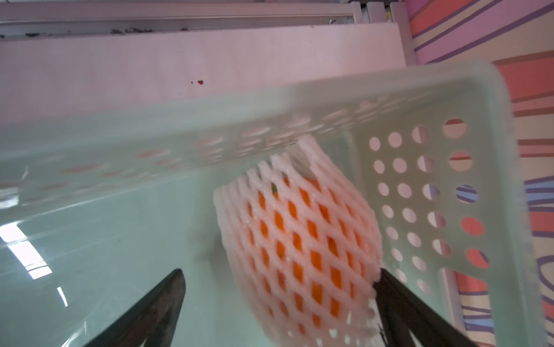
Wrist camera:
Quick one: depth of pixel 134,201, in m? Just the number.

0.104

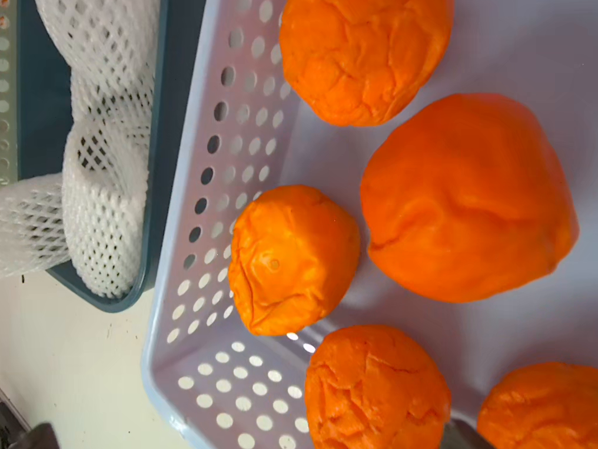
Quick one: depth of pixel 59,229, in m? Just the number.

0.273

